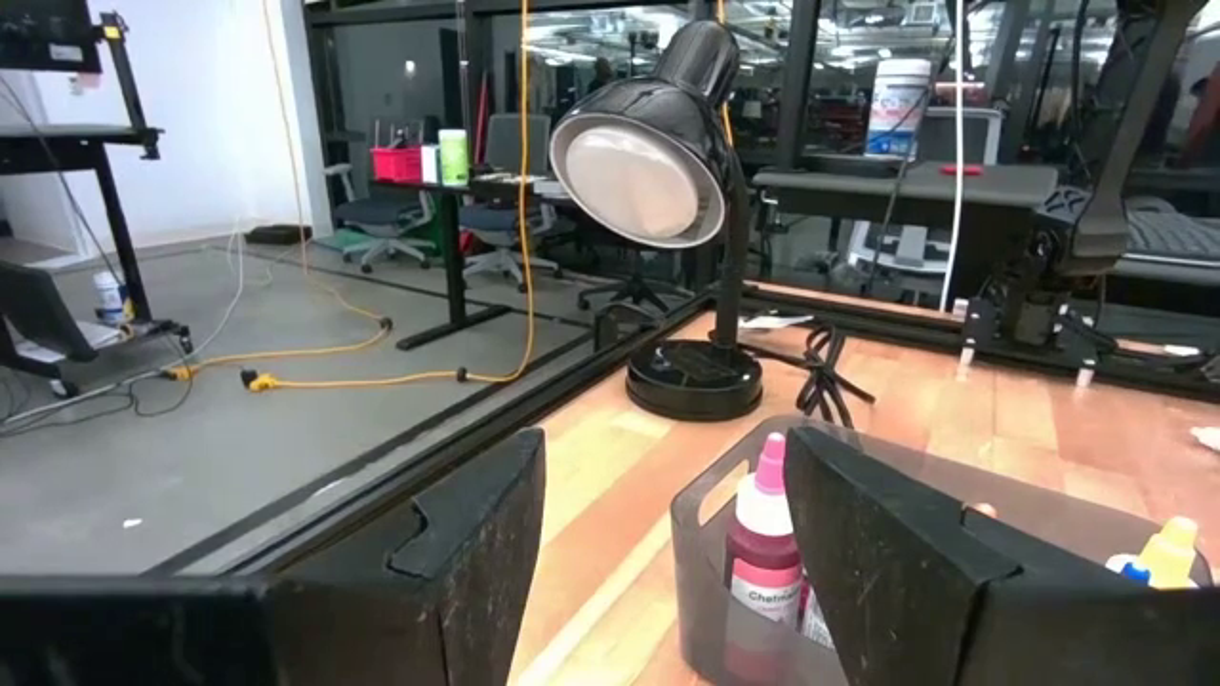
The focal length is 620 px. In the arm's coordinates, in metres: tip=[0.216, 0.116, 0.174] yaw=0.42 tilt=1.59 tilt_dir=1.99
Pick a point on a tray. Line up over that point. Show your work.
Tray: pixel (702, 587)
Spot straight below the gripper: below the picture
Gap right in the picture: about 0.032 m
Gap up in the picture: about 0.119 m
Picture right, in the arm's axes = (cos(yaw), sin(yaw)) = (cos(0.42), sin(0.42)) = (0.913, 0.408)
Picture up, in the arm's axes = (-sin(yaw), cos(yaw)) = (-0.408, 0.913)
Move = gap right * picture right + gap up * picture up = 0.032 * (0.913, 0.408) + 0.119 * (-0.408, 0.913) = (-0.019, 0.122) m
Target = tip + move = (0.216, 0.116) + (-0.019, 0.122) = (0.197, 0.238) m
Distance to move = sqrt((-0.019)^2 + 0.122^2) = 0.123 m
Already lined up (within 0.02 m)? 0.123 >= 0.02, so no
